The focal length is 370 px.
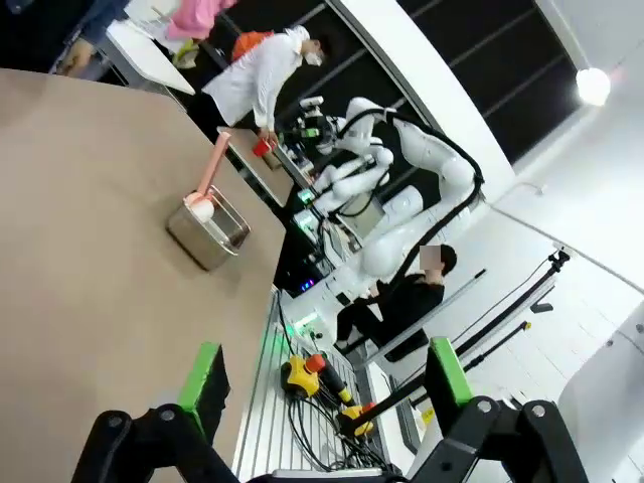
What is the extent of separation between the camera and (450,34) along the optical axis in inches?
142.74

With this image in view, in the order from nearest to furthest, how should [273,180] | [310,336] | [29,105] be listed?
1. [29,105]
2. [310,336]
3. [273,180]

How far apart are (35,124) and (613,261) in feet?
10.81

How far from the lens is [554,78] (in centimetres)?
365.0

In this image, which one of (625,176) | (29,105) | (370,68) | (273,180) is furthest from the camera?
(370,68)

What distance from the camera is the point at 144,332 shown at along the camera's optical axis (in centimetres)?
34.9

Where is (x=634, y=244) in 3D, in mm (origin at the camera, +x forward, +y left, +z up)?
(2132, -2482, 23)

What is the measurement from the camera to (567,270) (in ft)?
8.43

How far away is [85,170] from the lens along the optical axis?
42.3cm

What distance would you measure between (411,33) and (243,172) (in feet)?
9.77

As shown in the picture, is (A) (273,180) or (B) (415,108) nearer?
(A) (273,180)

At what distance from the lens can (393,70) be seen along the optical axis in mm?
3909

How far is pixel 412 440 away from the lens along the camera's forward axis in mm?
1117

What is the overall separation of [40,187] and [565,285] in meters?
3.17

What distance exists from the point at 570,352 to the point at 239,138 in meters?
2.74

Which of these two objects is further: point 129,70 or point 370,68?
point 370,68

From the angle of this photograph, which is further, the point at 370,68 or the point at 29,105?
the point at 370,68

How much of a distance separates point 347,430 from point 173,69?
1.61m

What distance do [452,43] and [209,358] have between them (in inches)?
180.53

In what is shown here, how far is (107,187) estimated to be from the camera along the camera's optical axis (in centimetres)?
45.0

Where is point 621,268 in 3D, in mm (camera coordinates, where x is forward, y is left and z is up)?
(2129, -2306, -163)

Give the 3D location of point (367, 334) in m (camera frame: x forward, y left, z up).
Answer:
(2.531, -0.331, -0.622)

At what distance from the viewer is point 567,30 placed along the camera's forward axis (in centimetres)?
317.9
